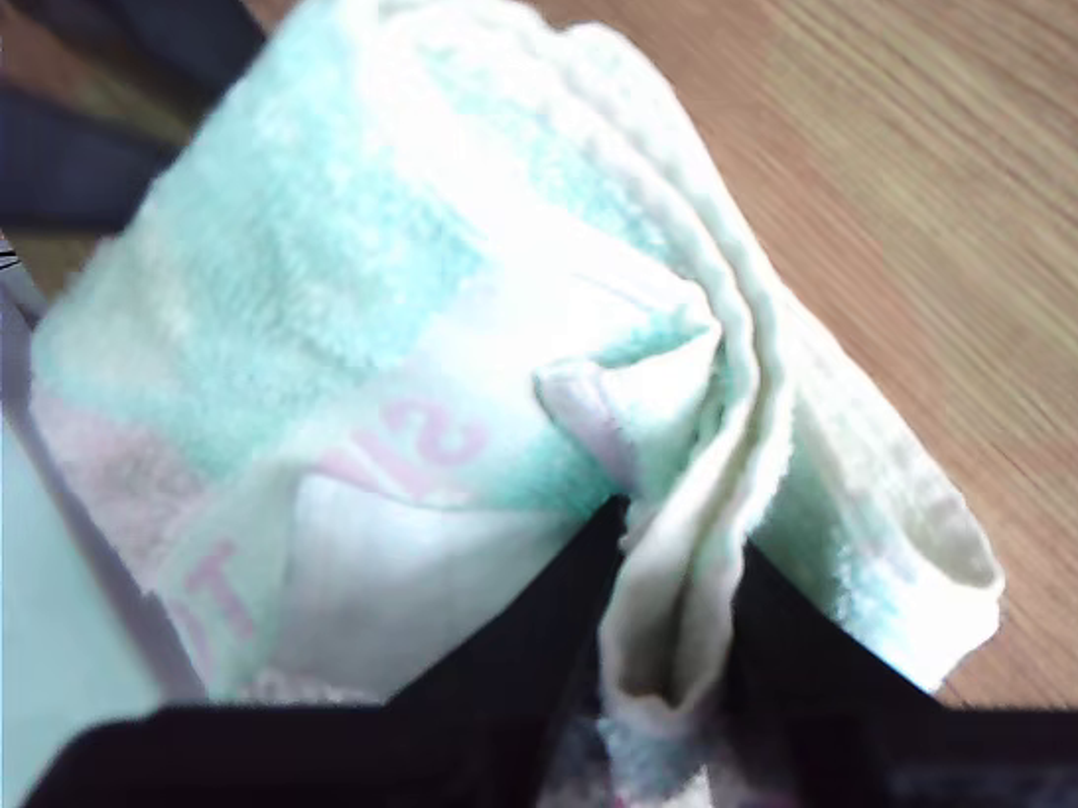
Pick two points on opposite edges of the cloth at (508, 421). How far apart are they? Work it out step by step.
Physical size: about 10.6 cm
Opposite edges: (188, 649), (757, 246)
Size in the image = sqrt((757 - 188)^2 + (649 - 246)^2) = 697 px
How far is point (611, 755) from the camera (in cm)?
9.8
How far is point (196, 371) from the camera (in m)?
0.12
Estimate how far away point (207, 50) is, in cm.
12.7
